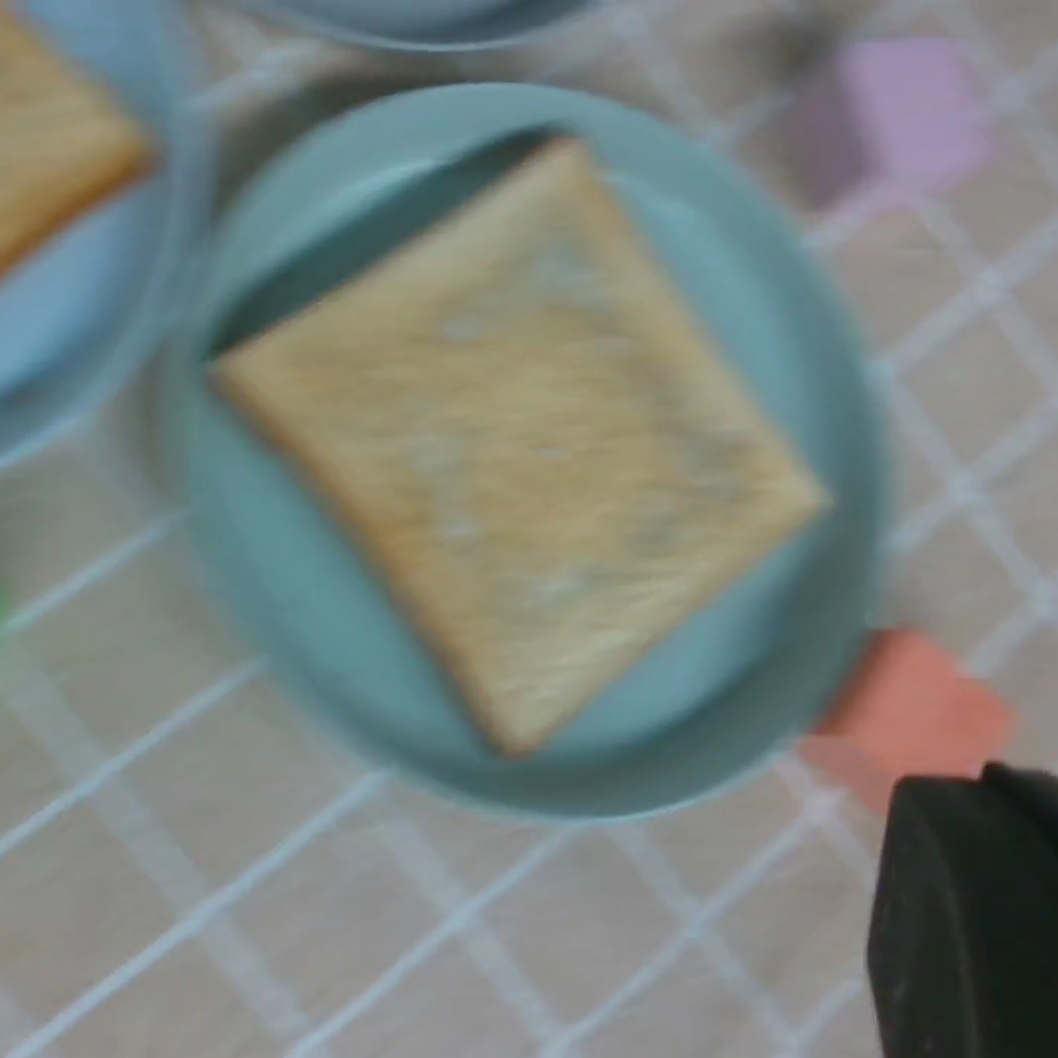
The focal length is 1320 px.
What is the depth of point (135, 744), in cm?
31.0
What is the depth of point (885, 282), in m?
0.386
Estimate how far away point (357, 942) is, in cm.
31.7
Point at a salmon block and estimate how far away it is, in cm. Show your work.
Pixel: (905, 714)
Edges: (862, 801), (960, 663)
Size in the image = √((960 - 862)² + (801 - 663)²) = 169 px
Actual size ≈ 4.4 cm
Distance = focal length × actual size / size in the image = 1320 × 4.4 / 169 = 34.4 cm
